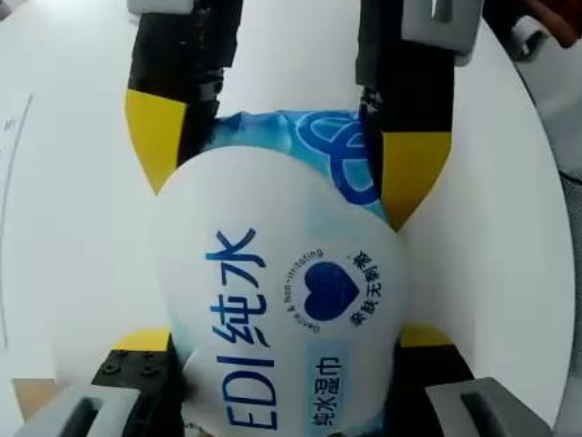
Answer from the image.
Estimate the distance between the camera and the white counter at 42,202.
16.7 centimetres
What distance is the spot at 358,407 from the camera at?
7.2 centimetres
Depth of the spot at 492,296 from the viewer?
15.5 centimetres
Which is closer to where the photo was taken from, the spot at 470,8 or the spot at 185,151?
the spot at 470,8
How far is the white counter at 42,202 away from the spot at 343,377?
25.6 centimetres
